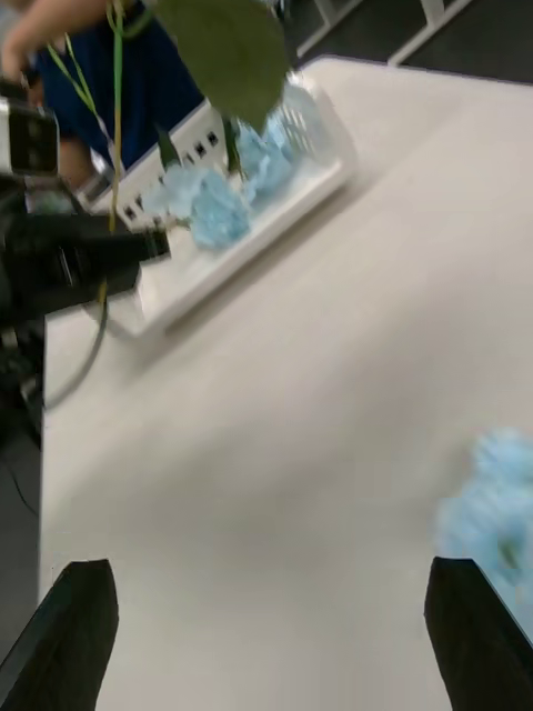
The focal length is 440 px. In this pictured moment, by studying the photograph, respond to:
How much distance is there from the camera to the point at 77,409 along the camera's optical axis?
0.601m

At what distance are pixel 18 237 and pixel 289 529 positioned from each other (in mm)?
275

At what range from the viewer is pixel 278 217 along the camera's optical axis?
1.671 ft

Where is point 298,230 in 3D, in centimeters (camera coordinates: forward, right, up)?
(54.5, 4.7, 15.8)

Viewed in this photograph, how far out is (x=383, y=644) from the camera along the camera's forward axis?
0.257 metres

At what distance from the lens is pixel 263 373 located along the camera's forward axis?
43.7 cm

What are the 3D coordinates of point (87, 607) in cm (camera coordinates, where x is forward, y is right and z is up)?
(9.0, -3.6, -5.2)

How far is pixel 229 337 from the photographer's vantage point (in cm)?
50.2

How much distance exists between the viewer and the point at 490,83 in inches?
19.40

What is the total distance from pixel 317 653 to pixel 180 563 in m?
0.140

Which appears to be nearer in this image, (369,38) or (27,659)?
(27,659)

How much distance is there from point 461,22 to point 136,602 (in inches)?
107.56

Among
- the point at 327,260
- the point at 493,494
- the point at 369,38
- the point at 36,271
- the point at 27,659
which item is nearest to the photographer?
the point at 27,659

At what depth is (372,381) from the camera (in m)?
0.362

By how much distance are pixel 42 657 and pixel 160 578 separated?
1.085 ft

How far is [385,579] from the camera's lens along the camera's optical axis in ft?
0.904

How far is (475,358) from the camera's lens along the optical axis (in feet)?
1.063

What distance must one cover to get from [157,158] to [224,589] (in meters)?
0.604

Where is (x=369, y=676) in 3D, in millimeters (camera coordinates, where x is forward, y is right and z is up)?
(252, 63, -186)

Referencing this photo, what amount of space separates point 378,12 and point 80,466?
3.194 m

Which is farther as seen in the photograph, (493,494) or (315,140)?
(315,140)

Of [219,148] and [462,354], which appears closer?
[462,354]

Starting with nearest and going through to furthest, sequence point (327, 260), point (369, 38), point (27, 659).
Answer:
point (27, 659) < point (327, 260) < point (369, 38)
